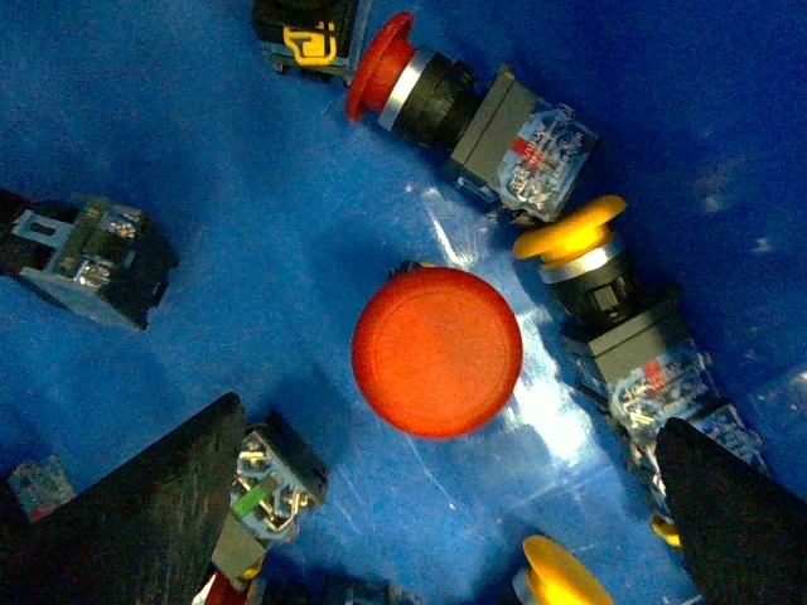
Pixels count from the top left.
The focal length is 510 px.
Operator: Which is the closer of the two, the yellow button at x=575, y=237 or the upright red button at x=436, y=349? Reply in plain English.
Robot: The upright red button is nearer the lens.
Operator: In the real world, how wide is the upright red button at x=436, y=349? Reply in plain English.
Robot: Maybe 36 millimeters.
